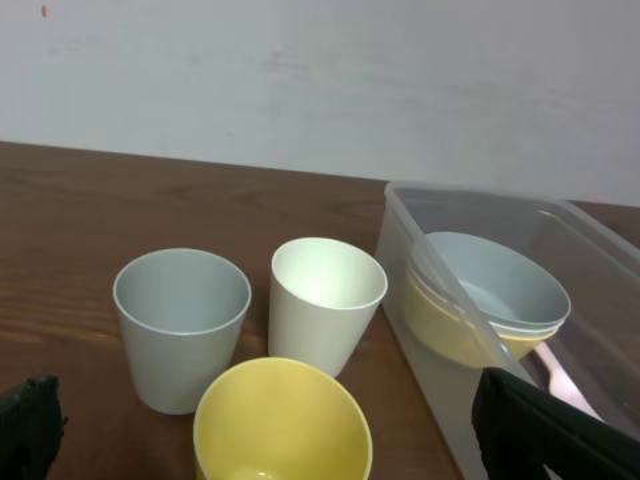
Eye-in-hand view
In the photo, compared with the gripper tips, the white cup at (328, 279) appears higher.
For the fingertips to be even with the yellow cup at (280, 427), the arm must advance 3.5 in.
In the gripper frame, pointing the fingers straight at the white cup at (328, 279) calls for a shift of 2.0 in to the right and 3.7 in down.
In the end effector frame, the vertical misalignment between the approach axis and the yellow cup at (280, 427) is 4.5 in down.
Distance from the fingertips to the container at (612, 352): 14.9 in.
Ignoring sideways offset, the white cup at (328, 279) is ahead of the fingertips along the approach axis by 8.1 in.
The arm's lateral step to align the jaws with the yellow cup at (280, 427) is 0.5 in to the right.
